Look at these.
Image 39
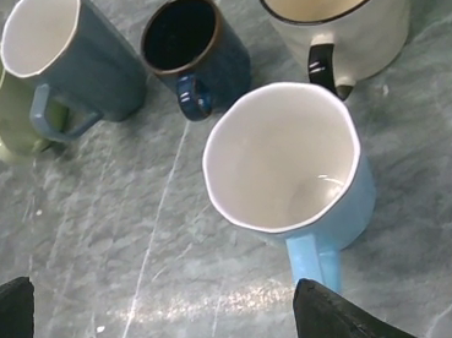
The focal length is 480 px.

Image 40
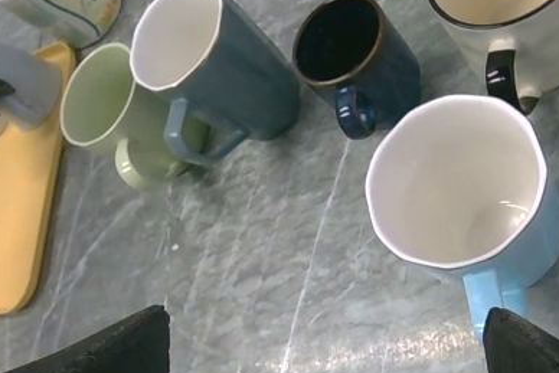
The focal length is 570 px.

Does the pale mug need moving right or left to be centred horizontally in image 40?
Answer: right
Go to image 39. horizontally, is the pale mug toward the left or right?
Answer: right
